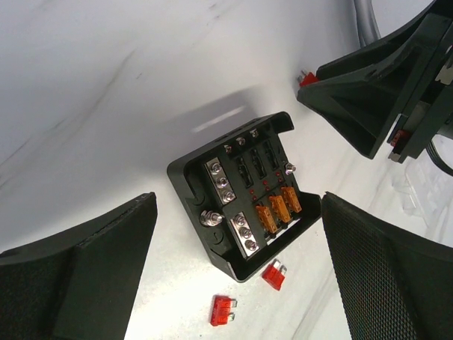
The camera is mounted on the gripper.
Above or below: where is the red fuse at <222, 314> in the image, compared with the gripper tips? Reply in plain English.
In the image, the red fuse at <222, 314> is below the gripper tips.
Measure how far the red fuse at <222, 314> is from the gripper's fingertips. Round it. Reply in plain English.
The Euclidean distance from the gripper fingertips to the red fuse at <222, 314> is 0.11 meters.
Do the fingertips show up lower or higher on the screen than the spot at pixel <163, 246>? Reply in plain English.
In the photo, the fingertips appear higher than the spot at pixel <163, 246>.
